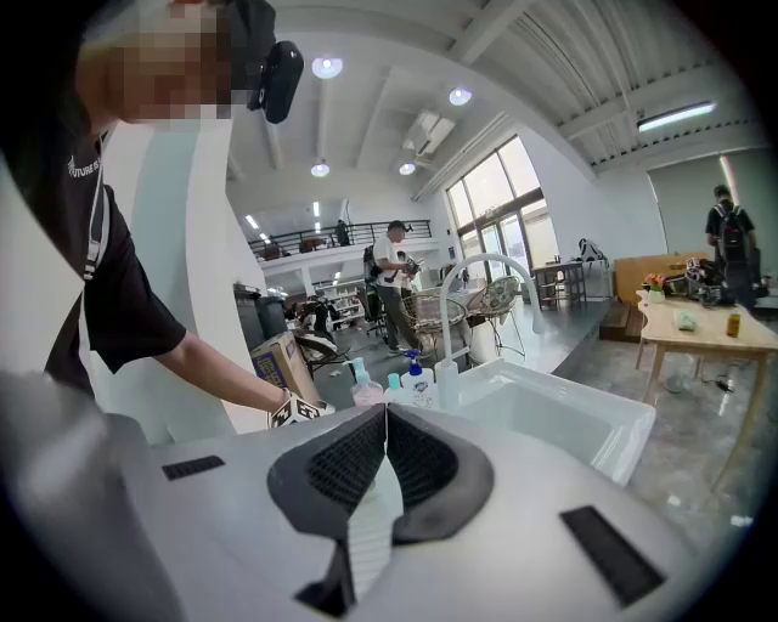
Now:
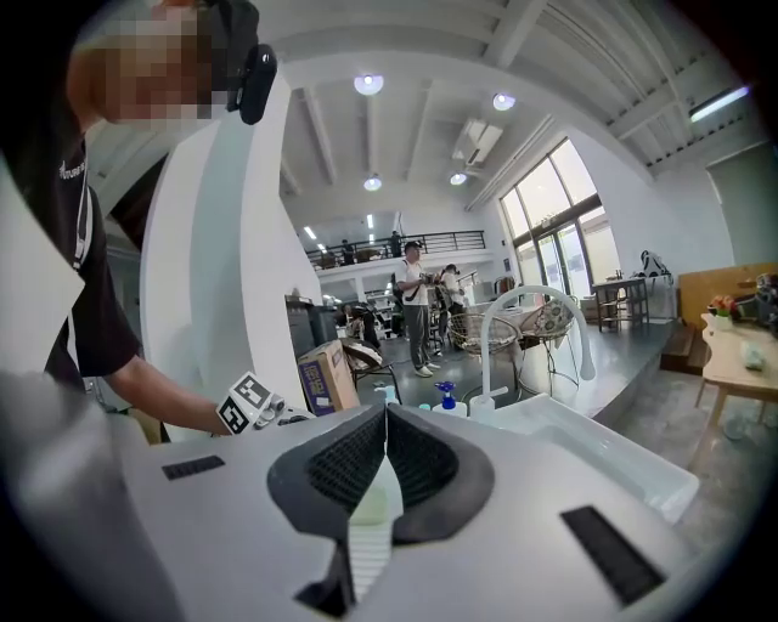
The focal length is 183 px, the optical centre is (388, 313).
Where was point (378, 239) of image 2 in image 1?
[324, 228]
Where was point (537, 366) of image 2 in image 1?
[485, 341]
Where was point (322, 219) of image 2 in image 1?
[265, 206]
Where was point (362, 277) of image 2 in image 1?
[309, 267]
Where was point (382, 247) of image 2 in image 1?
[328, 236]
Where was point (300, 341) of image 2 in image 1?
[250, 334]
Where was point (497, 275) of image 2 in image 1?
[443, 262]
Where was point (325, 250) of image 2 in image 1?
[268, 240]
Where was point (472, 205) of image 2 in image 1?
[419, 195]
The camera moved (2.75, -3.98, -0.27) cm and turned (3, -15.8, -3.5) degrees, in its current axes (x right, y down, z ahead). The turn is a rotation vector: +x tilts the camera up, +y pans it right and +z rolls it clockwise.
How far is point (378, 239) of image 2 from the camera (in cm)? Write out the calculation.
Match in image 1: (324, 228)
Lens distortion: small
With the camera's turn undone = (324, 228) rotated by (-3, 15.8, 3.5) degrees = (382, 241)
Shift in x = 382 - 378 = 4 px, too small to triangulate
Estimated depth: about 592.3 cm
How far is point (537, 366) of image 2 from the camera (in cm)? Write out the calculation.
Match in image 1: (485, 341)
Lens distortion: too large to triangulate
Estimated depth: about 170.8 cm
